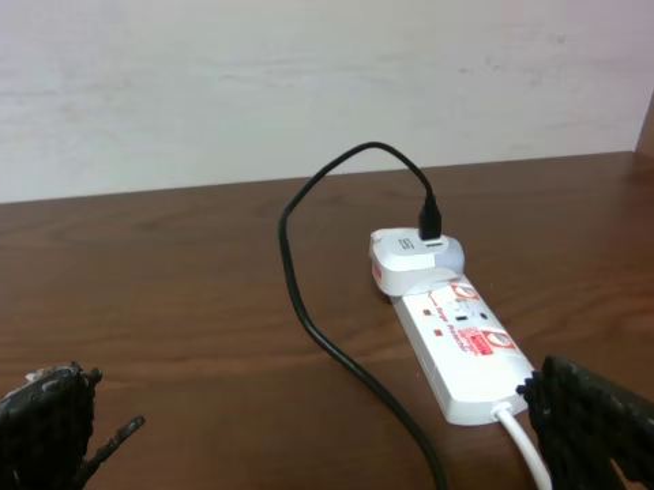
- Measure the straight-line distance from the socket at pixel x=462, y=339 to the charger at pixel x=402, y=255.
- 3.0 inches.
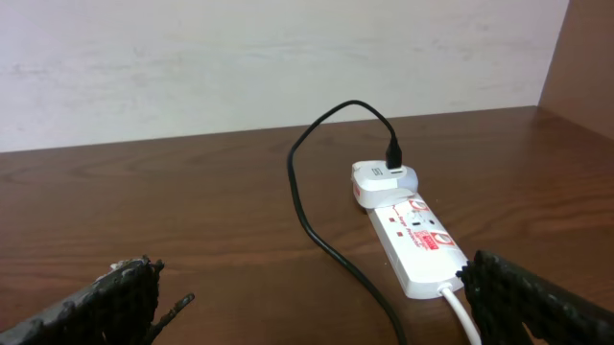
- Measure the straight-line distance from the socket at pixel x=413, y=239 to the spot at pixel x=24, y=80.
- 26.2 inches.
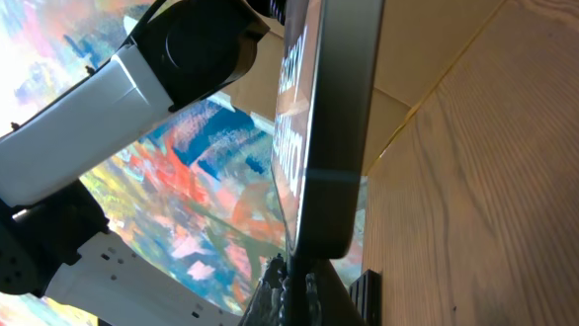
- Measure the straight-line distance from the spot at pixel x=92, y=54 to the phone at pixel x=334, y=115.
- 41.5 inches.
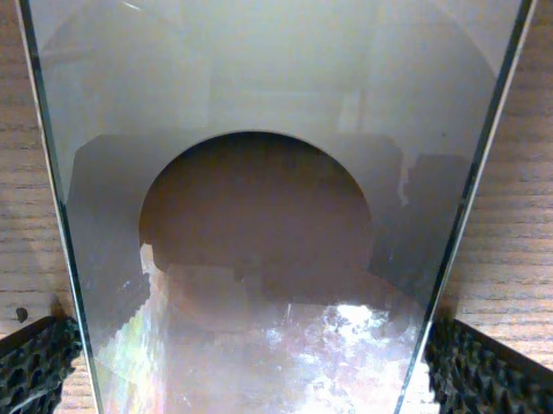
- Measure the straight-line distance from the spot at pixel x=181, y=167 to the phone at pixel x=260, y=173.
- 0.6 inches.
